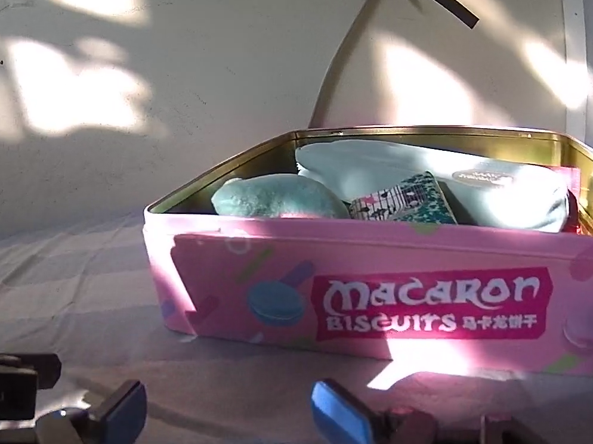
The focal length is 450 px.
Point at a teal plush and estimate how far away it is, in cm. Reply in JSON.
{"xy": [269, 194], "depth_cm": 22.6}
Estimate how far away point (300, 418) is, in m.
0.181
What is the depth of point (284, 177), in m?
0.237
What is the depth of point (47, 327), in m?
0.281
